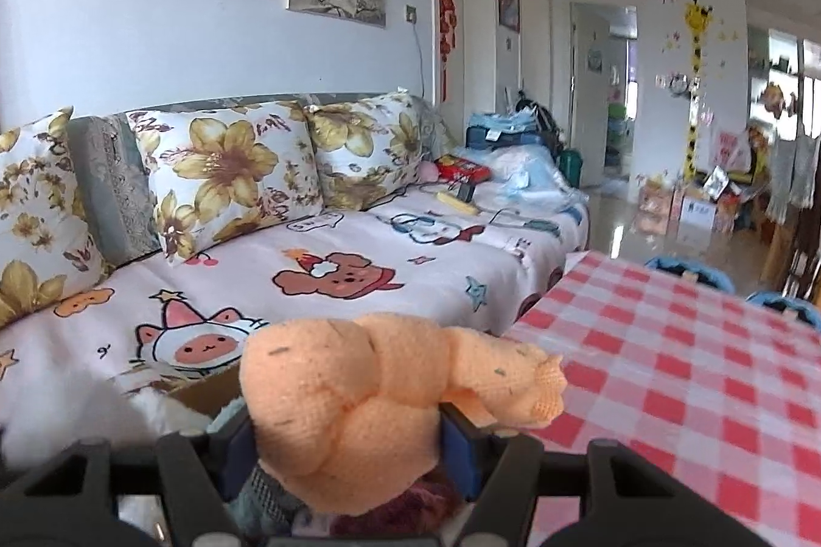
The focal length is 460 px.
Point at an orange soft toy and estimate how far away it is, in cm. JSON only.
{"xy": [342, 400], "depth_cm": 11.4}
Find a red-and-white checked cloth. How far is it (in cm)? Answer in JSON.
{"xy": [724, 391], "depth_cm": 39.8}
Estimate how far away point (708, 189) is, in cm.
265.9
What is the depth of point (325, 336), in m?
0.117
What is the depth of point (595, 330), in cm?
54.3
